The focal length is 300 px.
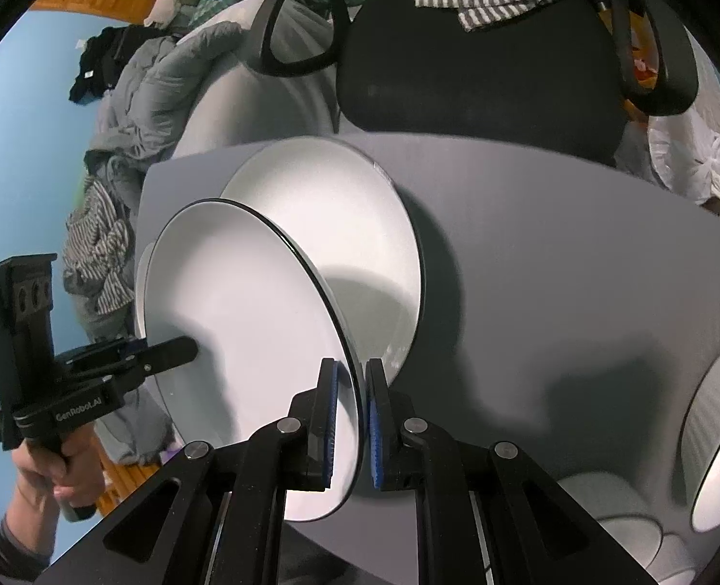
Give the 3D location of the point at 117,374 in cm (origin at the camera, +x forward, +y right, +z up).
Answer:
(13.2, -14.8, -5.0)

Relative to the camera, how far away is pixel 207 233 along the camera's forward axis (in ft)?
0.426

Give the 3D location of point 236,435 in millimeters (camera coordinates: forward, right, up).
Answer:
(157, -76, -89)

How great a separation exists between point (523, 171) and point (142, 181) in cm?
121.7

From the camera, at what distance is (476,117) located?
1.039 ft

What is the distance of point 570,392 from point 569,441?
3.0cm

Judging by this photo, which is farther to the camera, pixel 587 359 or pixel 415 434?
pixel 587 359

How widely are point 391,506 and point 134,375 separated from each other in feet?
0.648

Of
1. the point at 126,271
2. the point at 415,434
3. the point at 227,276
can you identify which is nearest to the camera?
the point at 415,434

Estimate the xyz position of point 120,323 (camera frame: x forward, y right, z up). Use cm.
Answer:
(98.3, -104.0, -13.5)

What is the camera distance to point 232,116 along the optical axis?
2.113ft

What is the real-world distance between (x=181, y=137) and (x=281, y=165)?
0.848 metres

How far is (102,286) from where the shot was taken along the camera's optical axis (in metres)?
0.845

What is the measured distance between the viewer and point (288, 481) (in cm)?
6.0

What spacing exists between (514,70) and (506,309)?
0.360m

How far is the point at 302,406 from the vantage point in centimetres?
8.6

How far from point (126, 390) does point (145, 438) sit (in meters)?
1.148

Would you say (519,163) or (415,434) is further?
(519,163)

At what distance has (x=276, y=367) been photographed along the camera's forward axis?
144 millimetres

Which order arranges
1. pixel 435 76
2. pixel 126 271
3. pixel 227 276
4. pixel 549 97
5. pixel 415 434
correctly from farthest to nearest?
1. pixel 126 271
2. pixel 435 76
3. pixel 549 97
4. pixel 227 276
5. pixel 415 434

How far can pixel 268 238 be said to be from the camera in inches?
4.57

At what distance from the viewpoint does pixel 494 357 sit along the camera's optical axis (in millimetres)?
137

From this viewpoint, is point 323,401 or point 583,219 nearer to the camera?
point 323,401
